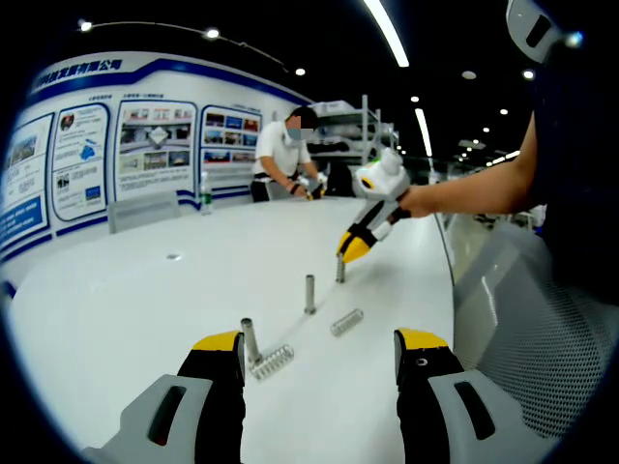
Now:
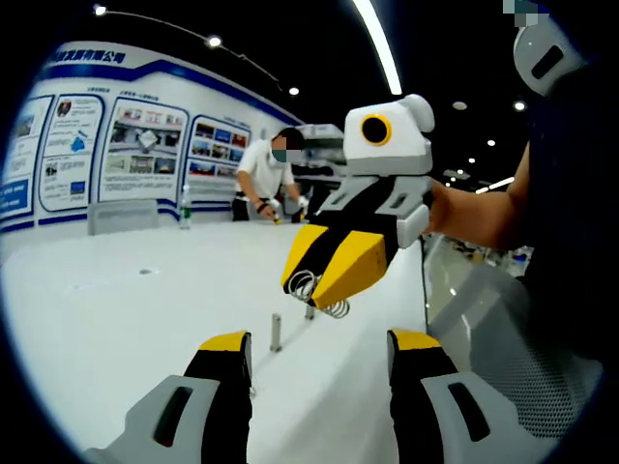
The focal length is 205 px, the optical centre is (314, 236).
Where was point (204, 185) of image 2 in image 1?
[221, 171]
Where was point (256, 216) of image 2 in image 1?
[276, 196]
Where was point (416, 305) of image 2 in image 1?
[440, 271]
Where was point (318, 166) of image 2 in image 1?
[333, 143]
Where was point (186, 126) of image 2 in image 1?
[195, 117]
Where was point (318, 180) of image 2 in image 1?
[335, 156]
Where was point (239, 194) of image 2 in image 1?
[257, 177]
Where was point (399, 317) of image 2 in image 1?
[426, 281]
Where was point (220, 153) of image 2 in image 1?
[233, 139]
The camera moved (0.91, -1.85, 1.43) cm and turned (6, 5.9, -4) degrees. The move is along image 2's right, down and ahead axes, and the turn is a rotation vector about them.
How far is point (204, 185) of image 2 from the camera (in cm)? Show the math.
In image 1: (221, 171)
Lens distortion: too large to triangulate
Estimated depth ≈ 221.5 cm
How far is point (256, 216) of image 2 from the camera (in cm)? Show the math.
In image 1: (276, 196)
Lens distortion: small
Without the rotation = (276, 196) rotated by (-6, -5.9, 4) degrees = (257, 214)
Parallax in y = 214 - 216 = -2 px, too small to triangulate
Estimated depth ≈ 160.1 cm
